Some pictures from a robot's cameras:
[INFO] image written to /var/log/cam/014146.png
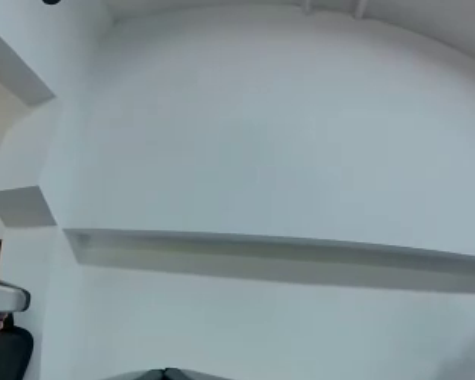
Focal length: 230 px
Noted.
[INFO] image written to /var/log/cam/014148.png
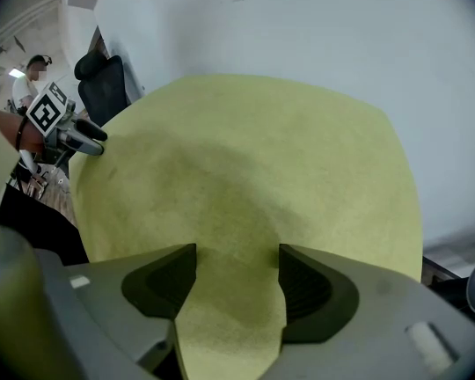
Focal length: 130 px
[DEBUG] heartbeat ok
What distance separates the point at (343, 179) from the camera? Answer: 13.6 cm.
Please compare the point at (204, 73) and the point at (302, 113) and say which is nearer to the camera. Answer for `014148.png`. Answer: The point at (302, 113).
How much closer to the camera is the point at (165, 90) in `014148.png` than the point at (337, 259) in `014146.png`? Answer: 55.4 cm.
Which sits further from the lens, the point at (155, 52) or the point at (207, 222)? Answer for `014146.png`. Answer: The point at (155, 52).
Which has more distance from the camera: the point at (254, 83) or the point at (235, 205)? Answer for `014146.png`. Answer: The point at (254, 83).
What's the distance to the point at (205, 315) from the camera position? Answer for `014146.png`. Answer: 83.4 cm.
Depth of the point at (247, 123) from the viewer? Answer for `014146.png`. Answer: 105.5 cm.
